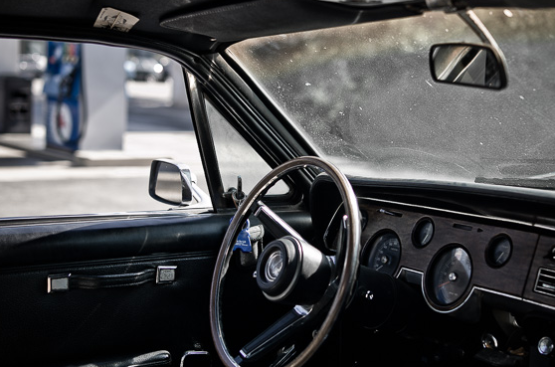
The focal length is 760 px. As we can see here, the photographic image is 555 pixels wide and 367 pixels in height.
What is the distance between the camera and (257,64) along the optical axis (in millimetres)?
3177

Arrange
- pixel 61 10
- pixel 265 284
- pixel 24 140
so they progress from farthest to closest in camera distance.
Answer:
1. pixel 24 140
2. pixel 61 10
3. pixel 265 284

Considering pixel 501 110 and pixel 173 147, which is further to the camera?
pixel 173 147

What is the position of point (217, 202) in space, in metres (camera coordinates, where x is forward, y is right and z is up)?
(3.24, -0.26, -0.08)

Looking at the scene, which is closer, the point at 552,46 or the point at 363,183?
the point at 552,46

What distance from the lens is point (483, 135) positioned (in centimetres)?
285

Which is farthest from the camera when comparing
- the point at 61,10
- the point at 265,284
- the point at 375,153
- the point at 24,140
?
the point at 24,140

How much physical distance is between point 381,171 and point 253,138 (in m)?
0.56

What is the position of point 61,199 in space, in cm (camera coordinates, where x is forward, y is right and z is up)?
(864, -244, -18)

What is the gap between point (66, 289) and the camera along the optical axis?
2.72 metres

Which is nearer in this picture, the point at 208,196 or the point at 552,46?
the point at 552,46

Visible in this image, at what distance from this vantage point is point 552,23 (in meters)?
2.37

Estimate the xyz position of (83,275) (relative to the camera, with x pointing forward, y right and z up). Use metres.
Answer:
(2.75, -0.70, -0.33)

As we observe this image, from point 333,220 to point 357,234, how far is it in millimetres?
852

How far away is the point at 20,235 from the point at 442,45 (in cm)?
157

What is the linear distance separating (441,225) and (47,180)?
26.7 ft

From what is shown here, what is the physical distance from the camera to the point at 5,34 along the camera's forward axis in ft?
9.04

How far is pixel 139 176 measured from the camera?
10.6 metres

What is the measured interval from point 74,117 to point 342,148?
375 inches

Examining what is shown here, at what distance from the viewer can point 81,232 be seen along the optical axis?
279cm

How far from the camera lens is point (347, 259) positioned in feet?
6.93

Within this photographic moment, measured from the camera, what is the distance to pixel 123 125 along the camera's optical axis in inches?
486

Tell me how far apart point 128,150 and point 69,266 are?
10.2 metres
